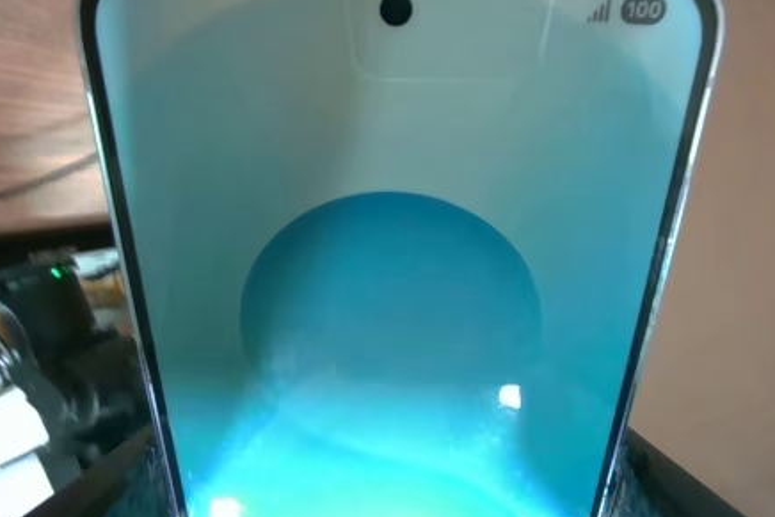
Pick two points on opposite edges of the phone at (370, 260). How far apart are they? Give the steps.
Actual span ≈ 6.9 cm
Endpoints: (123, 260), (667, 260)
Span in the image = 667 − 123 = 544 px
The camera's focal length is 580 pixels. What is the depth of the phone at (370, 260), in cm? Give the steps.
Distance from the camera = focal length × actual span / span in the image = 580 × 6.9 / 544 = 7.4 cm
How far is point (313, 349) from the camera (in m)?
0.079
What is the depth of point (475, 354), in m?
0.079
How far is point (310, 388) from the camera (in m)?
0.081
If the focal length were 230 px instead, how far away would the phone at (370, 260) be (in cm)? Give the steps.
Distance from the camera = focal length × actual span / span in the image = 230 × 6.9 / 544 = 2.9 cm
